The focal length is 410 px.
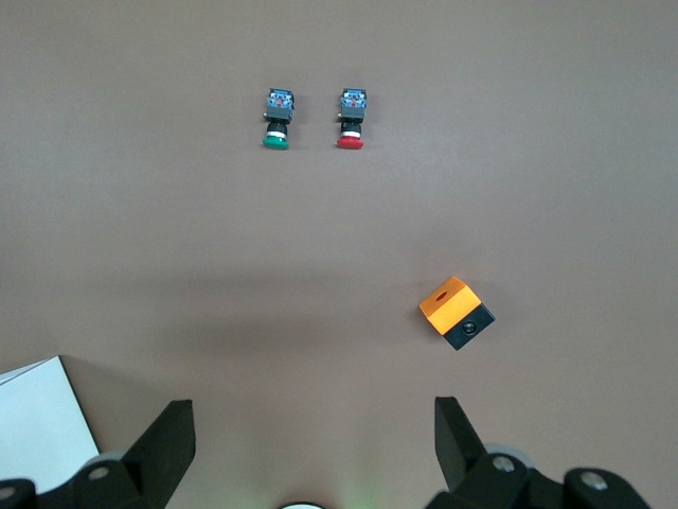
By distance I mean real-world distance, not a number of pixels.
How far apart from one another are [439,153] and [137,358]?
1.904ft

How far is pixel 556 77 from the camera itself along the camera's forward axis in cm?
59.4

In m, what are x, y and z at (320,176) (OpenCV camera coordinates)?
(-0.032, -0.120, 0.621)

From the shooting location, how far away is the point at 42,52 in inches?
23.68

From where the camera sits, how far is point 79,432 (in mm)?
655

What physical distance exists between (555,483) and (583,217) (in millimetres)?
616

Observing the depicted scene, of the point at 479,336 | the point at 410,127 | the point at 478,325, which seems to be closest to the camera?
the point at 478,325

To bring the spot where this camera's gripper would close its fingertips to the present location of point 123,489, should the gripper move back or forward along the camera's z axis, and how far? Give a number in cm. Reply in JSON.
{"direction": "back", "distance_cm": 6.4}

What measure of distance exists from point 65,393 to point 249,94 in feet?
1.817

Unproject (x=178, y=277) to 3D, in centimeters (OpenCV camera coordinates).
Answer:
(-25.8, 3.3, 64.6)

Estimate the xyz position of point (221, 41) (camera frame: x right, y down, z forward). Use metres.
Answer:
(-0.175, -0.313, 0.595)

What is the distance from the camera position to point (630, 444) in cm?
67.2

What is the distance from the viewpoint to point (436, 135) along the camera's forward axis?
0.609m

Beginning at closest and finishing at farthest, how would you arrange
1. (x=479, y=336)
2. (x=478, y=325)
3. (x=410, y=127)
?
(x=478, y=325), (x=410, y=127), (x=479, y=336)

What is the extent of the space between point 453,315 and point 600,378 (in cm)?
30.1

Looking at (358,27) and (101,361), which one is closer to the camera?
(358,27)

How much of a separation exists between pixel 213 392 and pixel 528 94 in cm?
67.4

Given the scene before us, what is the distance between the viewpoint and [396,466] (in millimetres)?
686

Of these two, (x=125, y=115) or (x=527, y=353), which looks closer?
(x=125, y=115)

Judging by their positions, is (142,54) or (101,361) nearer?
(142,54)

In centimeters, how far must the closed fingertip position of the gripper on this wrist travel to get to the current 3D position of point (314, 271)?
48.0

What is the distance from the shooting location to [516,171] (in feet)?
2.014

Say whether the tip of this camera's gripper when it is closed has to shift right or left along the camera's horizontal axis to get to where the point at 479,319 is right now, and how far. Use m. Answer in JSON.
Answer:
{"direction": "right", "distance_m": 0.202}

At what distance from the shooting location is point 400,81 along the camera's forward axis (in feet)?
1.965

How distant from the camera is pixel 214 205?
629mm

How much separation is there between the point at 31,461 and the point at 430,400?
0.580 meters

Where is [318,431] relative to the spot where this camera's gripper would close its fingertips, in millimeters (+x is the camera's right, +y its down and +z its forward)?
(-28, 231, 516)
